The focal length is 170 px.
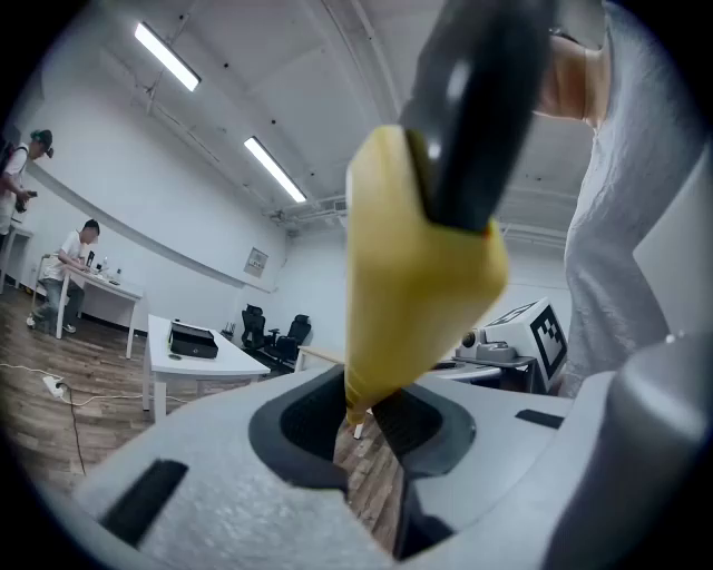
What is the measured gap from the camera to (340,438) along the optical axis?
50.92 inches

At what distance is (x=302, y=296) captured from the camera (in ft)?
11.07

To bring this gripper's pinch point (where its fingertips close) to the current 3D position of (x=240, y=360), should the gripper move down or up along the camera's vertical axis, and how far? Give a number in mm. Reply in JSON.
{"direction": "down", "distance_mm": 391}

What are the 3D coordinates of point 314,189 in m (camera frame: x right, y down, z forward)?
(-0.807, -1.748, 2.839)

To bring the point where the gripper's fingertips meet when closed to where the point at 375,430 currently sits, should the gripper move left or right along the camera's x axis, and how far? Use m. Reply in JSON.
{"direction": "right", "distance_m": 0.191}

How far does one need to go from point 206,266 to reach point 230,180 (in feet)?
5.40

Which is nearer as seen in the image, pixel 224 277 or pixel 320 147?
pixel 320 147

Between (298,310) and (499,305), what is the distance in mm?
3722

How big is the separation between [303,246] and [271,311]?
1.68 meters

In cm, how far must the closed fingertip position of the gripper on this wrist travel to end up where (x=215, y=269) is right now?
351.6

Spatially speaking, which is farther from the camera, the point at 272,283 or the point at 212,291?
the point at 272,283

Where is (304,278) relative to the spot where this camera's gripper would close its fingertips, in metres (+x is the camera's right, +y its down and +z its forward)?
(-1.153, -0.158, 3.394)

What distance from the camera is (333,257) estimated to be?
3.41 m

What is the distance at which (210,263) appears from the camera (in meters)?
2.39

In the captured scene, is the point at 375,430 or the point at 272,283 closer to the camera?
the point at 375,430

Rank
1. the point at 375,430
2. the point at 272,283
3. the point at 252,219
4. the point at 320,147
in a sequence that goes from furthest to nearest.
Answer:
1. the point at 272,283
2. the point at 252,219
3. the point at 320,147
4. the point at 375,430

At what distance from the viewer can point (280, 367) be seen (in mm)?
2819

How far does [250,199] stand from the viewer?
288.1 cm

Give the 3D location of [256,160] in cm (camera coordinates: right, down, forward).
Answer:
(-168.3, -204.6, 217.8)

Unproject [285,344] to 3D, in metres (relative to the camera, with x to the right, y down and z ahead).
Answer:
(-1.229, 1.034, 2.638)

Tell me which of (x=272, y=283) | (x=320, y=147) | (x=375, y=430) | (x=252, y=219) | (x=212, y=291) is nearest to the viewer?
(x=375, y=430)

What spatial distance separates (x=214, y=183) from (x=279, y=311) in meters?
2.83

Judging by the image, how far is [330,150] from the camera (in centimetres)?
213.8

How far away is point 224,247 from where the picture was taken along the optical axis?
8.523 feet

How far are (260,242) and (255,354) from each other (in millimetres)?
2366

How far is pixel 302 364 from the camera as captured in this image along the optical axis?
1.88 m

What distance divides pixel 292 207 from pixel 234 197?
1160mm
